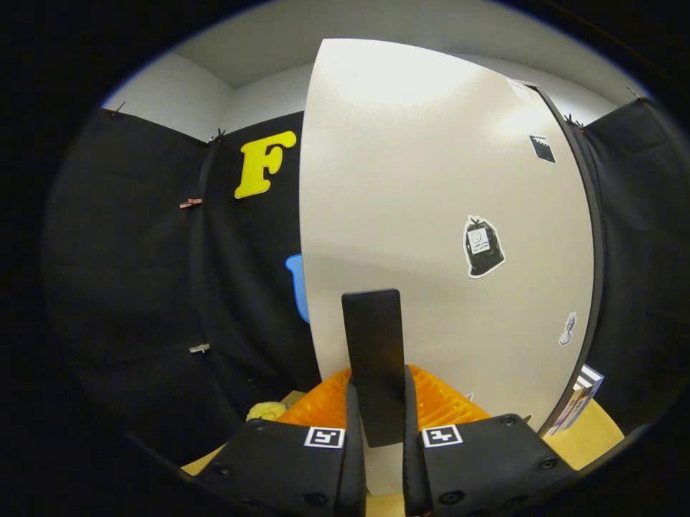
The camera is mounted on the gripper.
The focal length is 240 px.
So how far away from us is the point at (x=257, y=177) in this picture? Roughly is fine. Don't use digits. Thirty-four inches.
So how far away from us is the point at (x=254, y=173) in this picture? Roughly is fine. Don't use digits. Thirty-five inches.
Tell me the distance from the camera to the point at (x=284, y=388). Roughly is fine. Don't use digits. Thirty-two inches.
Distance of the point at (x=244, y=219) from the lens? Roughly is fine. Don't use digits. Thirty-five inches.
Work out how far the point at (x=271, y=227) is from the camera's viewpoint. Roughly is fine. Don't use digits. Thirty-three inches.
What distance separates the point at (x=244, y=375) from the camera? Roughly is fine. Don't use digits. Thirty-five inches.
